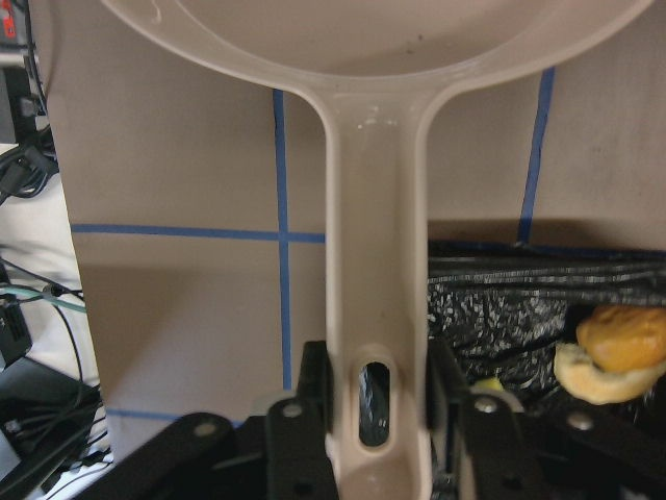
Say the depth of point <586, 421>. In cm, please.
10.2 cm
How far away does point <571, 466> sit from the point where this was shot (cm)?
9.9 cm
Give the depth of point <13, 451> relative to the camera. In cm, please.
65.3 cm
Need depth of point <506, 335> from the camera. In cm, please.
48.0 cm
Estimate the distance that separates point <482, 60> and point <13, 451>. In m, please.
0.765 m
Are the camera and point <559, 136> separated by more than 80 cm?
no
